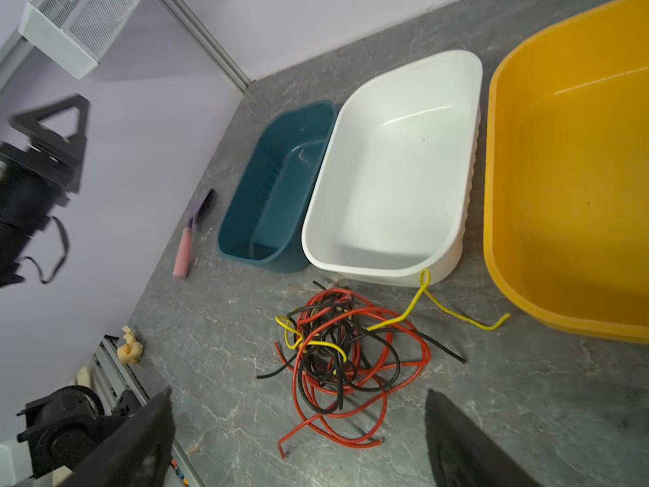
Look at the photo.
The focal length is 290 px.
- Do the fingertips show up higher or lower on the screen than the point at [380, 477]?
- Higher
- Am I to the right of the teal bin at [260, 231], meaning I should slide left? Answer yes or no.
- Yes
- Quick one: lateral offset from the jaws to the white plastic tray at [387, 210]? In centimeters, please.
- Right by 11.1 centimeters
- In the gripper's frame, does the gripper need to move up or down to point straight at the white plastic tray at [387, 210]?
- Down
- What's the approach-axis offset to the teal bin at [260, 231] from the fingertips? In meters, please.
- 0.381 meters
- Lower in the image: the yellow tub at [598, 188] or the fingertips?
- The fingertips
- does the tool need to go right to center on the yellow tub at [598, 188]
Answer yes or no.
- Yes
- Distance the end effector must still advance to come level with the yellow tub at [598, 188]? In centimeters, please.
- 16.4 centimeters
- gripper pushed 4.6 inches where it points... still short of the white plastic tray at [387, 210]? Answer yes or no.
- Yes
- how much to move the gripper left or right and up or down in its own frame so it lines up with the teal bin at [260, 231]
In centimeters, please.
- Left by 5.8 centimeters; down by 11.7 centimeters
